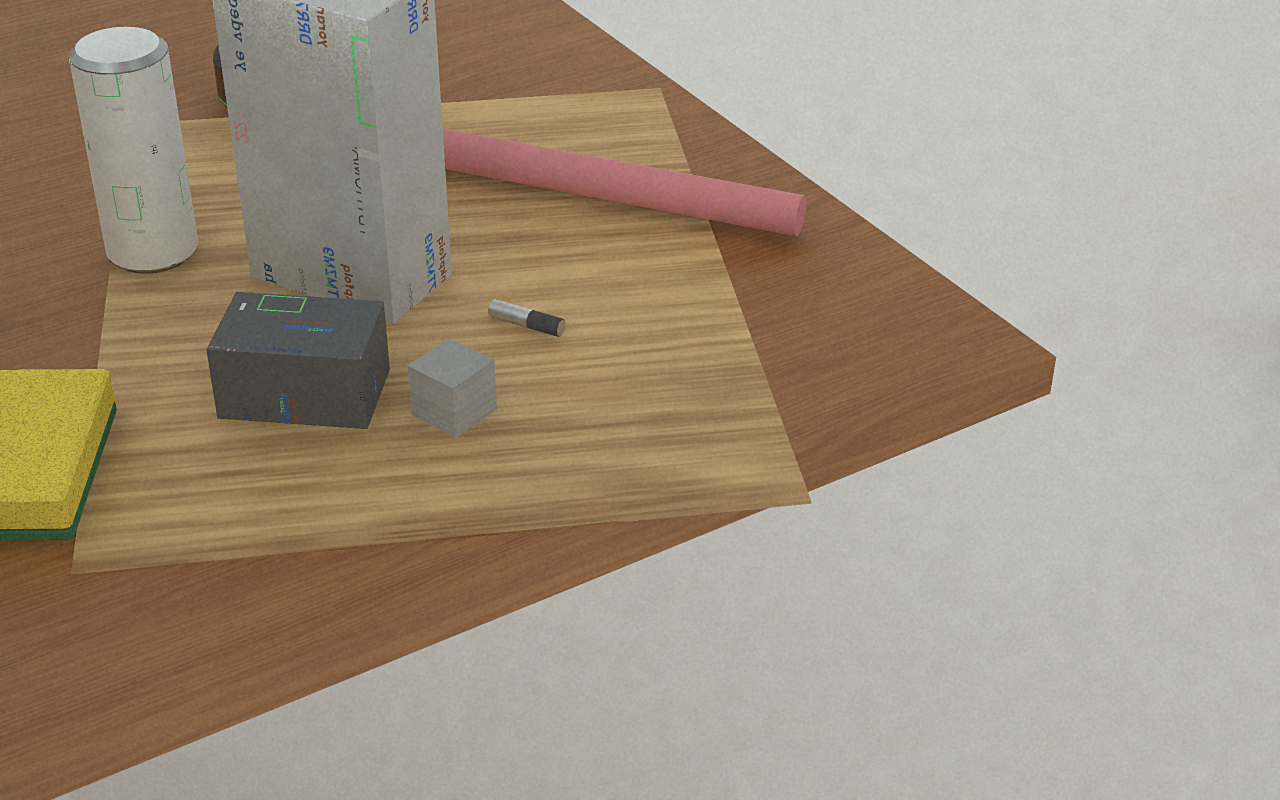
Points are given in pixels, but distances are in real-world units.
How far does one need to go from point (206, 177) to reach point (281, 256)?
14.8 centimetres

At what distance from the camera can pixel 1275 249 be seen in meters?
2.835

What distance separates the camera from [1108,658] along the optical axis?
6.966ft

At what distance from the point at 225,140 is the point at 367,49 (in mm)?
300

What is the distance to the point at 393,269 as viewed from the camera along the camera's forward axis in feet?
3.374

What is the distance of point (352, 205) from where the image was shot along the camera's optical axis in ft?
3.320

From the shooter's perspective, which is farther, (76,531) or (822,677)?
(822,677)

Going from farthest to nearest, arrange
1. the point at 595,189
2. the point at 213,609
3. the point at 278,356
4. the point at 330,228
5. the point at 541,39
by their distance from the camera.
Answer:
1. the point at 541,39
2. the point at 595,189
3. the point at 330,228
4. the point at 278,356
5. the point at 213,609

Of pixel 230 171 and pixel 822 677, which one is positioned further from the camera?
pixel 822 677

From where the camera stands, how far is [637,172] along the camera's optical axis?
113.6cm

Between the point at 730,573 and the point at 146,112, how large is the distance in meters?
1.318

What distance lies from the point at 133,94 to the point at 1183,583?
1.567 meters

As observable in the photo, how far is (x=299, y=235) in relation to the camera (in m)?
1.045

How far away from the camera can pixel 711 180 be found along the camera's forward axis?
3.699 feet

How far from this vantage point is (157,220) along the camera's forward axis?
106.5cm

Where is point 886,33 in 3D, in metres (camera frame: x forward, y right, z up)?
(3.433, 0.451, 0.671)

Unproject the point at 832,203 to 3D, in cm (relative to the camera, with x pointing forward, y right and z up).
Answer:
(115.9, 11.9, 12.1)

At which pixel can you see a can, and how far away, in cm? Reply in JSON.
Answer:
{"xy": [134, 148], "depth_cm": 103.5}

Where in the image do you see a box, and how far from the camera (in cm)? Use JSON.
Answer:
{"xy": [299, 360], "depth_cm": 94.6}
